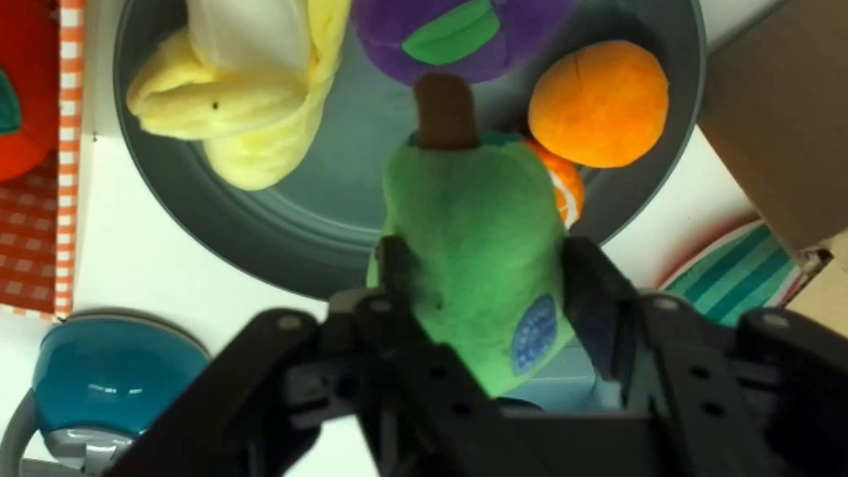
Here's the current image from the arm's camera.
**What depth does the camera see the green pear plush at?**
15.4cm

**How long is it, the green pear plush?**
8.8cm

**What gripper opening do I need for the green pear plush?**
4.0cm

